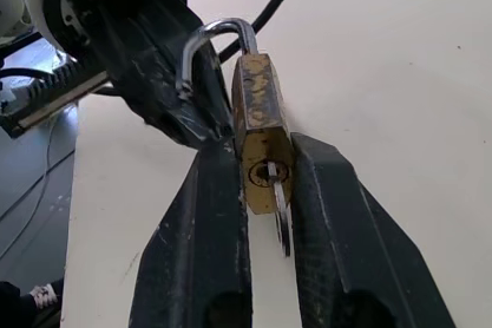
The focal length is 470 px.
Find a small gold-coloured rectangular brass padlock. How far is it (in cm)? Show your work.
Location: (262, 137)
Edge pixels: (236, 137), (285, 128)
Size in pixels = √((285 − 236)² + (137 − 128)²) = 50 px
Physical size ≈ 1.0 cm
Distance from the camera = focal length × physical size / size in pixels = 470 × 1.0 / 50 = 9.4 cm
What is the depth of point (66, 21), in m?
0.161
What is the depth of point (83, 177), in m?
0.303
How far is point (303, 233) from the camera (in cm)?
7.7
